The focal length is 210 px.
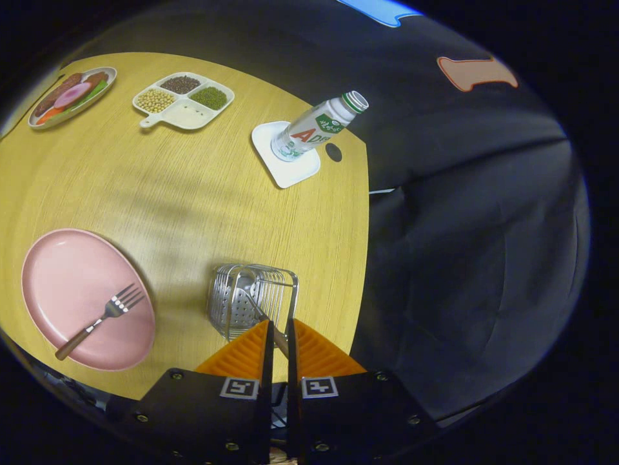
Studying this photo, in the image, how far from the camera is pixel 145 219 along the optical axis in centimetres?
21.6

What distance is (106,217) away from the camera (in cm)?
17.6

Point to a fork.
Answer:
[100, 320]

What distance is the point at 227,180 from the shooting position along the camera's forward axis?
0.308 metres

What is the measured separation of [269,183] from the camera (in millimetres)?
363

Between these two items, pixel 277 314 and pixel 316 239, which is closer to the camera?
pixel 277 314

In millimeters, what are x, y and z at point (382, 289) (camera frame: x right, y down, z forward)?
(299, 256, 795)

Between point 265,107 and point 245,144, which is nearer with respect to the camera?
point 245,144

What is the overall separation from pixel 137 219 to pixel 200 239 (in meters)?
0.097

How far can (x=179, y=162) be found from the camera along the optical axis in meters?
0.259

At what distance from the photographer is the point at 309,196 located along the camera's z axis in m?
0.421

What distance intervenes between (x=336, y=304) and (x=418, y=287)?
44.0cm

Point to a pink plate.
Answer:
(73,284)

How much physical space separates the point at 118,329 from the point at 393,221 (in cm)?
84.9

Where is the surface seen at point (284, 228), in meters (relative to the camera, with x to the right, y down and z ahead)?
(-0.044, -0.007, 0.365)

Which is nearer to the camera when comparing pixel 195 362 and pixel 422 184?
pixel 195 362

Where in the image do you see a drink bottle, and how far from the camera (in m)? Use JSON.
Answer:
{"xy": [318, 126], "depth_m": 0.292}

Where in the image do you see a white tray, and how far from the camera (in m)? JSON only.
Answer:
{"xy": [184, 101], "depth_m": 0.254}

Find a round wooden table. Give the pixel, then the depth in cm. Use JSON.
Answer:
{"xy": [176, 194], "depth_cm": 25.1}

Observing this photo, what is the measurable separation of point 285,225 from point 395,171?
21.89 inches

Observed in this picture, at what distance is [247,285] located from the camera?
27.4cm

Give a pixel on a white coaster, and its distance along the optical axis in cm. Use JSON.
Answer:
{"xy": [285, 168], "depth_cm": 38.6}

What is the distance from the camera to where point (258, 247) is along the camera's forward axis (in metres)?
0.324
